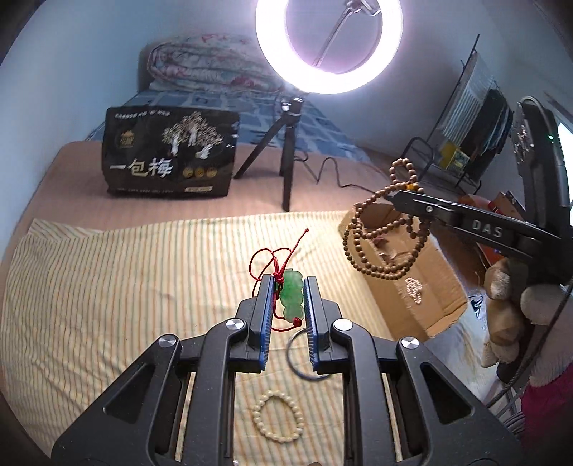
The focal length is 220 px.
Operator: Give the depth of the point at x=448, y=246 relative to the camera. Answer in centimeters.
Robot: Somewhere near 120.3 centimeters.
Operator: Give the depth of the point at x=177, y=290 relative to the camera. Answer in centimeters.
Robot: Somewhere near 24.1 centimeters.
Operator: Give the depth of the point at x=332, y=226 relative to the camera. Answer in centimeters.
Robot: Somewhere near 41.8 centimeters.
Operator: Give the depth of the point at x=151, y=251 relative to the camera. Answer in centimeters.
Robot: Somewhere near 26.2 centimeters.
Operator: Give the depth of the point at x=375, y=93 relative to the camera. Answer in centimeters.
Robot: Somewhere near 155.5 centimeters.
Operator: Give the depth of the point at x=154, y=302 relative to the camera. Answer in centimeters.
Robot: Somewhere near 21.9 centimeters.
